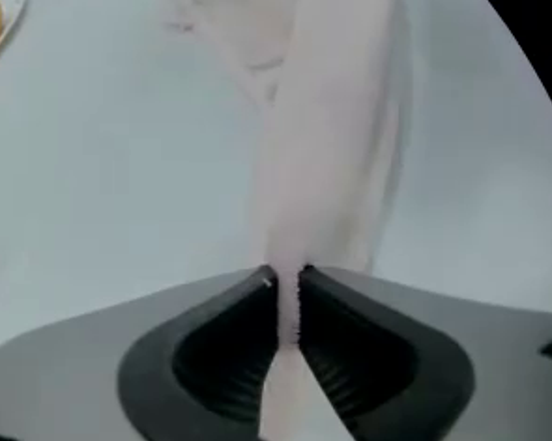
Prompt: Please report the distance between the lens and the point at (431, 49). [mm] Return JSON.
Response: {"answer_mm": 160}

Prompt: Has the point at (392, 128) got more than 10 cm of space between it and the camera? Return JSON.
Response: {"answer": true}

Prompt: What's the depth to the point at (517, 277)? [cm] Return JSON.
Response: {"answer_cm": 14}

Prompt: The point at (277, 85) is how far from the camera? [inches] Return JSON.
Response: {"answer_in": 6}

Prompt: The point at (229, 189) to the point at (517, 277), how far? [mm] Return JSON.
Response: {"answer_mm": 178}

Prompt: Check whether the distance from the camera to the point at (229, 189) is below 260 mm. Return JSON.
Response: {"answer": true}

